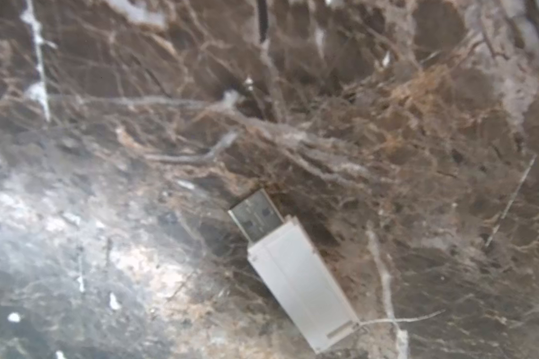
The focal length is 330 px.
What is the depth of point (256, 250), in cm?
9.8
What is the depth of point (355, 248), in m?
0.109
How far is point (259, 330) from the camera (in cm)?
11.2
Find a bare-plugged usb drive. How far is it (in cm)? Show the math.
Pixel: (284, 258)
Endpoints: (245, 198), (338, 340)
Size in pixels = sqrt((338 - 245)^2 + (340 - 198)^2) = 170 px
Actual size: about 5.3 cm
Depth = focal length * actual size / size in pixels = 330 * 5.3 / 170 = 10.3 cm
